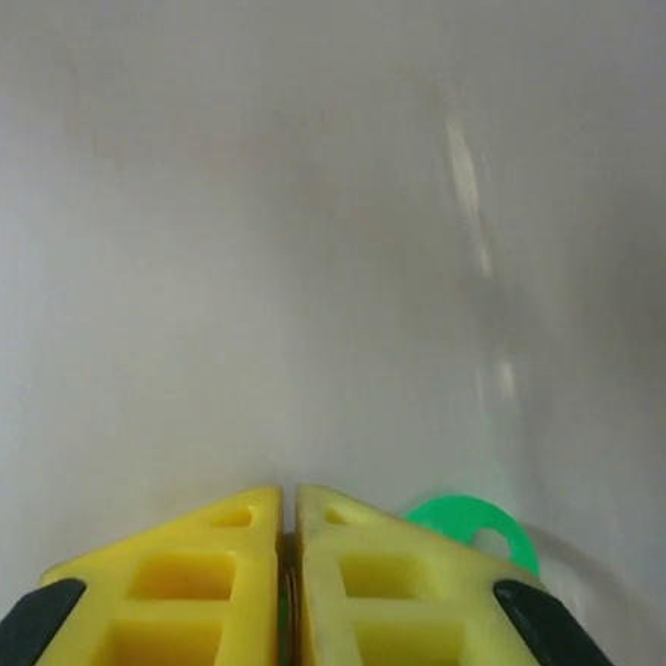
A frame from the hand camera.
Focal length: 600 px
Query: wrist view, how much up or down to line the jaws with the green tag seen at (475, 527)? Answer in inches. Reply in plain English.
Result: 0.2 inches down.
